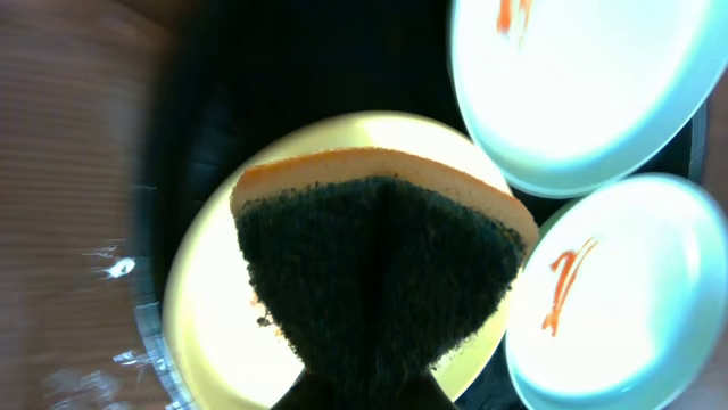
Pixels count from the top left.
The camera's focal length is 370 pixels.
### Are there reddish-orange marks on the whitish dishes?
Yes, there are.

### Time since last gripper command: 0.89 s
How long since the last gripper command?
It has been 0.89 s since the last gripper command.

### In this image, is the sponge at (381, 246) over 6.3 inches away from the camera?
no

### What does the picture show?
A sponge-like object with a dark, rough face and an orange-tan edge is held over a pale yellow dish, with two whitish dishes with reddish-orange marks nearby.

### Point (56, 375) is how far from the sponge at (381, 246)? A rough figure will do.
about 7 inches

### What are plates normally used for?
Plates are normally used for serving and eating food.

